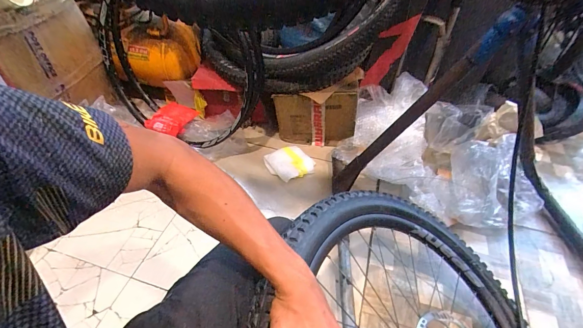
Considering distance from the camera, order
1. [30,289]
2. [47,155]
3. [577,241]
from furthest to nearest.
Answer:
[577,241]
[47,155]
[30,289]

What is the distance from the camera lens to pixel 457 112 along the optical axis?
1.05 meters

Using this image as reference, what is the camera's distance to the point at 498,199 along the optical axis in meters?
0.91

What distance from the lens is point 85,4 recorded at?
112.8 cm

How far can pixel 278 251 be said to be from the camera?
1.258ft

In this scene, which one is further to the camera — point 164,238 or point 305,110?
point 305,110

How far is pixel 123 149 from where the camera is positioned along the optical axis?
0.992ft

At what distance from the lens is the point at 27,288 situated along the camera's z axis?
0.21 metres

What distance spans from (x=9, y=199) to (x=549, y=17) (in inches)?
72.52

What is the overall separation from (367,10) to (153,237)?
95.7 centimetres

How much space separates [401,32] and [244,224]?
1001 mm

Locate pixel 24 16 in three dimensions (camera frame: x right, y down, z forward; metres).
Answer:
(-0.699, -0.387, 0.797)

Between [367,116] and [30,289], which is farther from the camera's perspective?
[367,116]

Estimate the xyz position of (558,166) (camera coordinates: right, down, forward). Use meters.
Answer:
(0.984, 0.010, 1.123)

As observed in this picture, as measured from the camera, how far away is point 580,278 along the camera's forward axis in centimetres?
82.8

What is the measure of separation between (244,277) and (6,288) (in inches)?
12.37

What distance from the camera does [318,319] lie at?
0.37 metres

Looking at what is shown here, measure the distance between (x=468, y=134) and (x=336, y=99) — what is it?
48.6cm

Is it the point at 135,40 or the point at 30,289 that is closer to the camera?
the point at 30,289

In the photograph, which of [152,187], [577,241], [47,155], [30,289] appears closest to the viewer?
[30,289]

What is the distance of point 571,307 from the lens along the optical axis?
0.78 metres

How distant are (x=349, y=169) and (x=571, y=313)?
2.211ft

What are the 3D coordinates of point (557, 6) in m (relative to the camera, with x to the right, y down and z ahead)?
(1.103, -0.655, 1.267)
